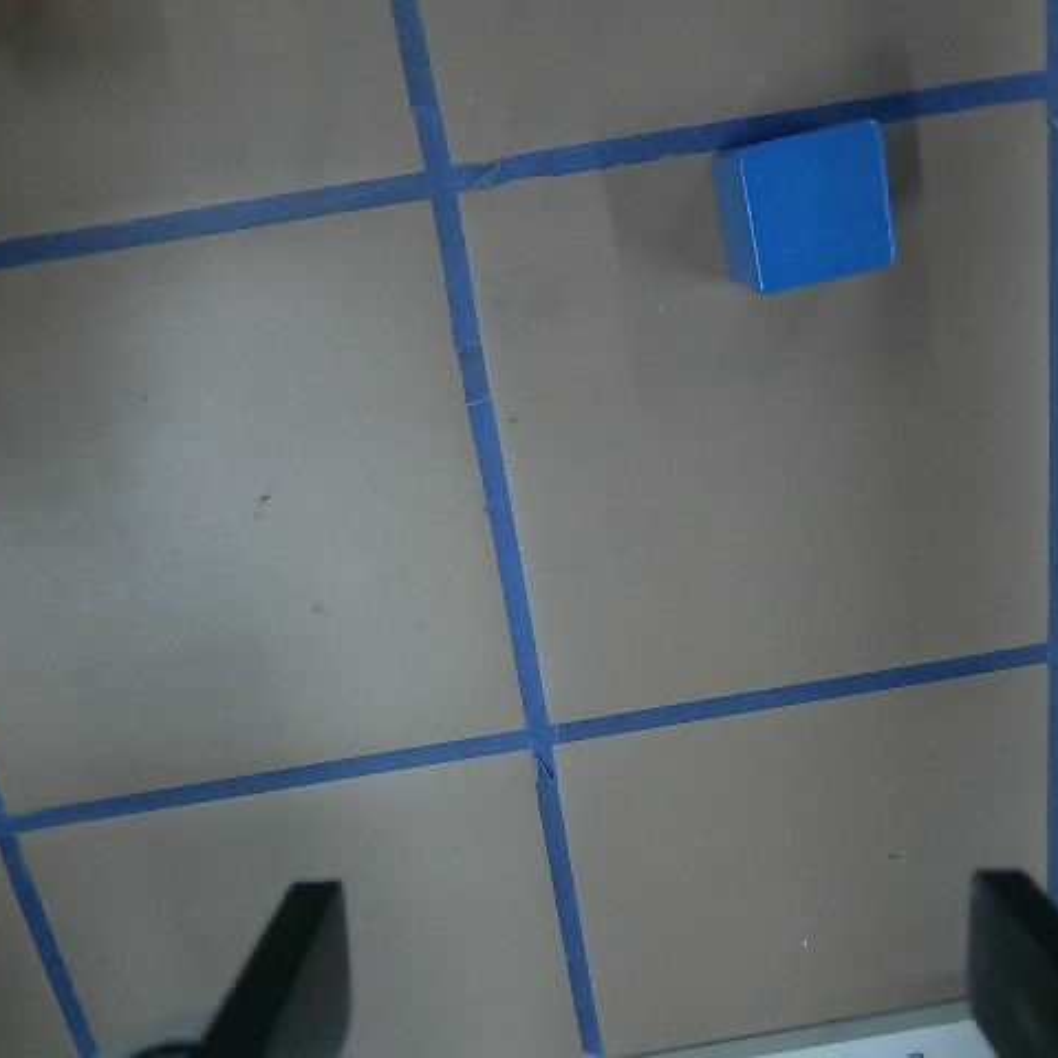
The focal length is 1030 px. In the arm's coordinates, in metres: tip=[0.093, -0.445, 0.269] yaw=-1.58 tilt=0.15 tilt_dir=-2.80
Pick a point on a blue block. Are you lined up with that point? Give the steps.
Blue block: pixel (803, 199)
Going straight down, the gripper lands at: (569, 501)
Offset right in the picture ≈ 0.080 m
Offset up in the picture ≈ 0.116 m
Picture right, in the arm's axes = (cos(yaw), sin(yaw)) = (cos(-1.58), sin(-1.58)) = (-0.009, -1.000)
Picture up, in the arm's axes = (-sin(yaw), cos(yaw)) = (1.000, -0.009)
Move = offset right × picture right + offset up × picture up = 0.080 × (-0.009, -1.000) + 0.116 × (1.000, -0.009) = (0.115, -0.081) m
New position = tip + move = (0.093, -0.445) + (0.115, -0.081) = (0.208, -0.526) m
Length of the move = √(0.115² + (-0.081)²) = 0.141 m
Lined up (within 0.02 m)? 0.141 ≥ 0.02, so no
